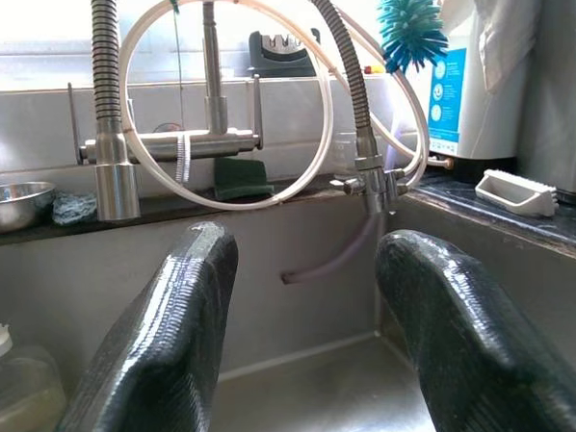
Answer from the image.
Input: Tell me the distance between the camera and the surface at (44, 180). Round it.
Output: Approximately 41 cm.
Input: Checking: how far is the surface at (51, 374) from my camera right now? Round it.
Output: Around 37 cm.
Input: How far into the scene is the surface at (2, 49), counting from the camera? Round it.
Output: 44 cm from the camera.
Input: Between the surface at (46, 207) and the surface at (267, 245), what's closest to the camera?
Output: The surface at (46, 207) is closest.
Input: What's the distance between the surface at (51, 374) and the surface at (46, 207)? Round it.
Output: Best guess: 16 cm.
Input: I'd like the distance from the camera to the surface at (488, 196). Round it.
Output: It's 38 cm away.
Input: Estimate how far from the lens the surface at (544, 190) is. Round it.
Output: Maybe 33 cm.
